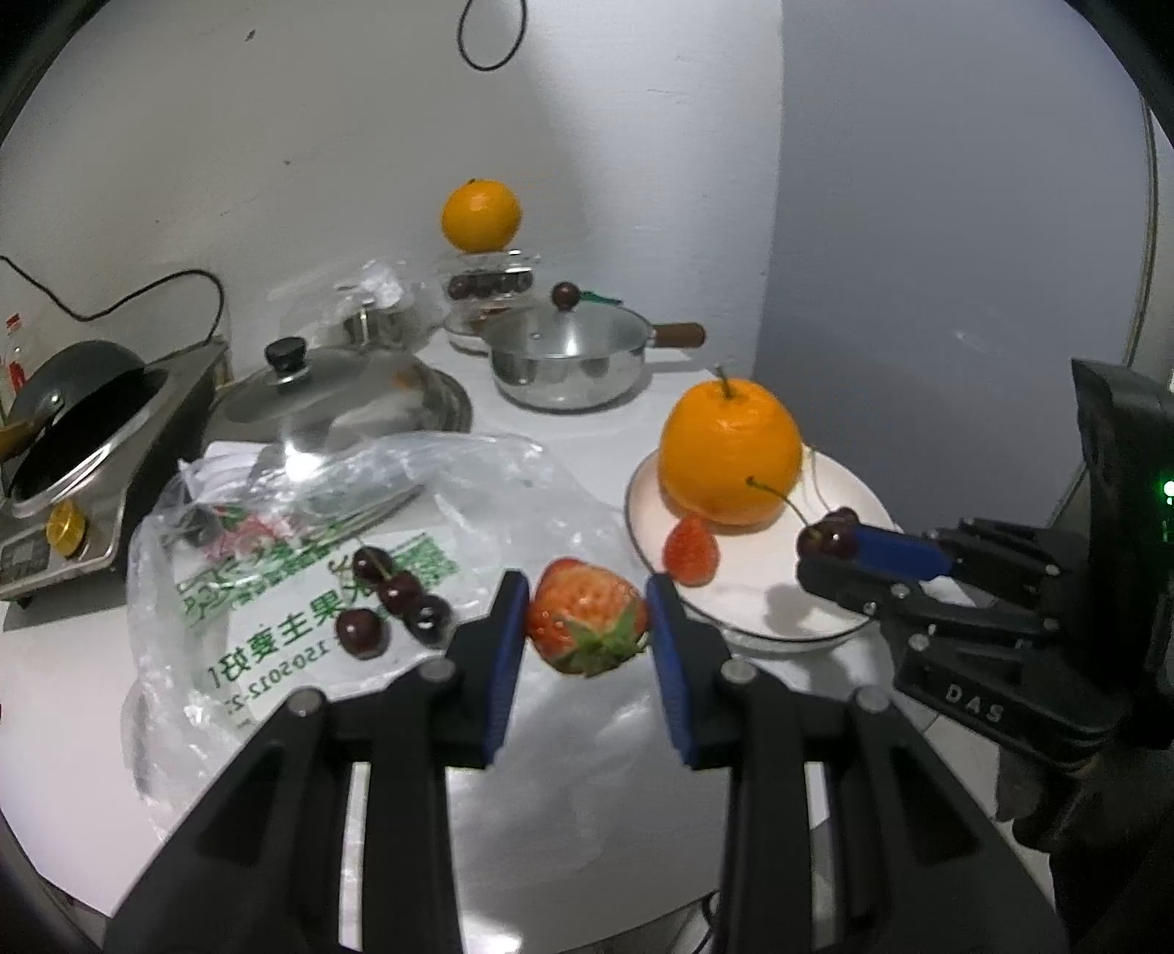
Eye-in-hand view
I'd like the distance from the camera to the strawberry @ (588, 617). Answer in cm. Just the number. 10.5
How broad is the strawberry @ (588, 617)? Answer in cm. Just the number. 3.1
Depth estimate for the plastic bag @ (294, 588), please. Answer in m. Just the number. 0.249
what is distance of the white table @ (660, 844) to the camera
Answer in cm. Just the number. 14.4
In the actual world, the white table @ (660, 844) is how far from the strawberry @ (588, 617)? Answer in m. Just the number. 0.136
